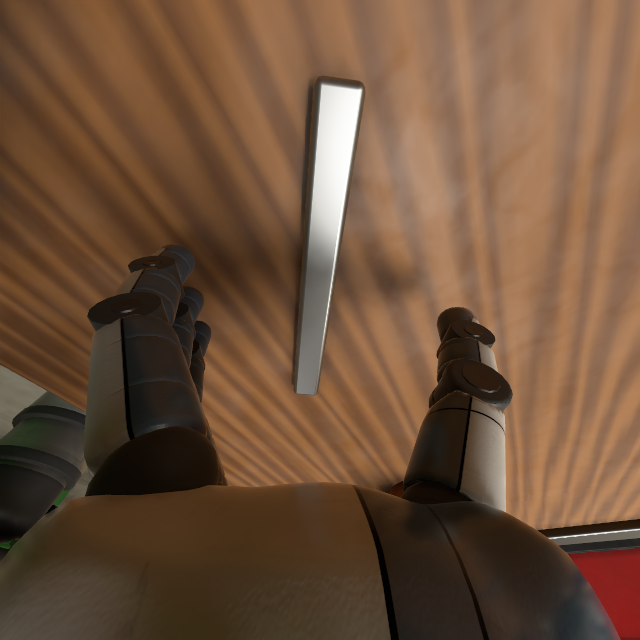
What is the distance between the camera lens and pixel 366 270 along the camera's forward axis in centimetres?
16.7

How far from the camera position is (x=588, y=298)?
0.577 feet

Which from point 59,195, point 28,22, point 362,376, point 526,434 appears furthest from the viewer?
point 526,434

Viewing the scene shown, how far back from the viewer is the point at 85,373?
234mm

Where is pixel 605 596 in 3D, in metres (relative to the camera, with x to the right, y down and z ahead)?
(2.221, 2.151, 1.855)

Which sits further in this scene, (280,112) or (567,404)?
(567,404)

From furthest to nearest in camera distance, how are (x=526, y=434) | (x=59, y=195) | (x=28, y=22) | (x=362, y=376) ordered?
(x=526, y=434), (x=362, y=376), (x=59, y=195), (x=28, y=22)

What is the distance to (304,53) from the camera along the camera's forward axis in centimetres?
10.8

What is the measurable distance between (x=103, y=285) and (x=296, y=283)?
14.4 centimetres

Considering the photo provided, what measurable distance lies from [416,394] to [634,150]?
0.698 feet

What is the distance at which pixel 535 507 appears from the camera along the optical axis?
406 mm

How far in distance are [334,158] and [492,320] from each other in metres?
0.167

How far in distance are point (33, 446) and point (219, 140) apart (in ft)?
1.922

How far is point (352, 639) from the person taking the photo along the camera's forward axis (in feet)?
0.067

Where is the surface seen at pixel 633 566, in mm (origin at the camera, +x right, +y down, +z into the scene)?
(2487, 1955, 1891)

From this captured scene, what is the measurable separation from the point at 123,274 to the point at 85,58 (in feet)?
0.370

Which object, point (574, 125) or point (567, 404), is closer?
point (574, 125)

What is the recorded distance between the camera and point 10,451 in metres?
0.380

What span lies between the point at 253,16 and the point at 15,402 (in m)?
2.779

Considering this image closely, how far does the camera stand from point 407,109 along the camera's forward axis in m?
0.118

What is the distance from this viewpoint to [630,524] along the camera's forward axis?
0.424m

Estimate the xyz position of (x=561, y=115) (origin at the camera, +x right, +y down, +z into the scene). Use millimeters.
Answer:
(119, -101, 118)

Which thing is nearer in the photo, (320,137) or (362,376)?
(320,137)
